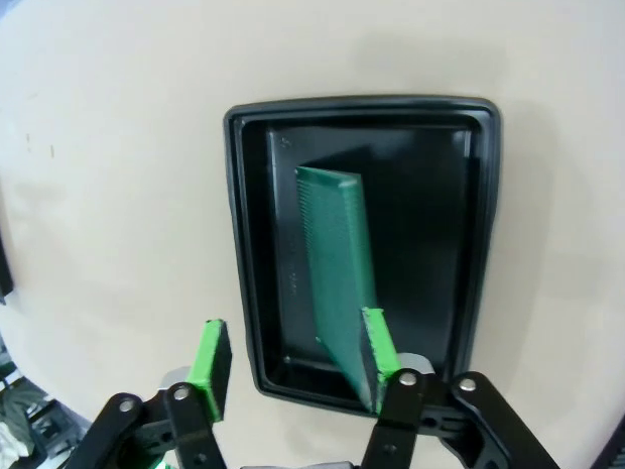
Need depth of the BCB at (338, 263) from the camera. Measure in centimetres. No need to be exact.
Answer:
19
Please verify whether the lens is less than 10 centimetres from pixel (594, 399).
Answer:
no
depth from camera for pixel (560, 356)
Measure in centimetres. No need to be exact.
Answer:
19
What's the depth of pixel (387, 294) in this frame in centimetres? No need to be exact.
Answer:
22
Order pixel (579, 422) and pixel (43, 121) by distance to the camera: which is closest?
Answer:
pixel (579, 422)
